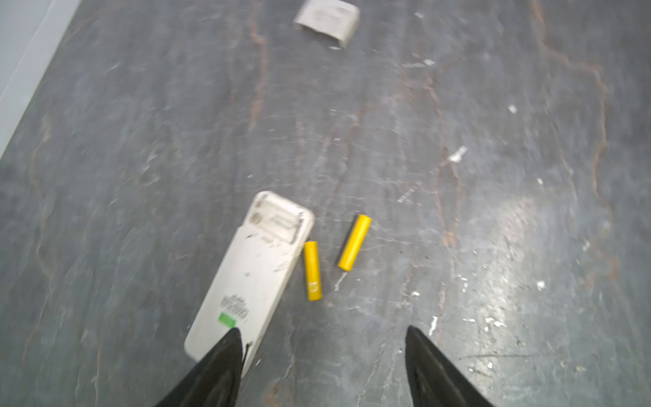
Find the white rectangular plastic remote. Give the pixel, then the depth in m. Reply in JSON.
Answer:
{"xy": [250, 275], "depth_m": 0.185}

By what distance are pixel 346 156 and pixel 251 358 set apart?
0.173 metres

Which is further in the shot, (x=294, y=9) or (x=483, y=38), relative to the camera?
(x=294, y=9)

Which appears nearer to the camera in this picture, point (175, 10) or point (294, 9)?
point (294, 9)

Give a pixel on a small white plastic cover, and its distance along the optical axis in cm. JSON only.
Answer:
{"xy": [327, 18], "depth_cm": 22.4}

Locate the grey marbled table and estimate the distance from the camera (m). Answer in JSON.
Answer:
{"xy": [498, 138], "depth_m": 0.185}

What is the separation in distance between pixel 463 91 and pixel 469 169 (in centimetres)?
6.5

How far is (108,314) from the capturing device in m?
0.223

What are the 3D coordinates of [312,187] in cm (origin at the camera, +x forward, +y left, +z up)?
(20.7, 1.2, 1.3)

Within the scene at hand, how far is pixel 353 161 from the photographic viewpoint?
0.204m

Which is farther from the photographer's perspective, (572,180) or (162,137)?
(162,137)

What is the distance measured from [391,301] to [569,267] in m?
0.124

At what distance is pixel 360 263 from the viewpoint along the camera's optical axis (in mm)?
187

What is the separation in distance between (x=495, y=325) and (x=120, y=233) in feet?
1.129

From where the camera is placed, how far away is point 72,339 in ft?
0.741

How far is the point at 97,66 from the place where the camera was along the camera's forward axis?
0.291m

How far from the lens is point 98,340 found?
0.220 meters

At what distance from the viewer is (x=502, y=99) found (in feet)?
0.622

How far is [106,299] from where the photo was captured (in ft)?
0.744

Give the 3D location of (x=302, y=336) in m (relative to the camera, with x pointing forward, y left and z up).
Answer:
(0.185, 0.018, -0.100)
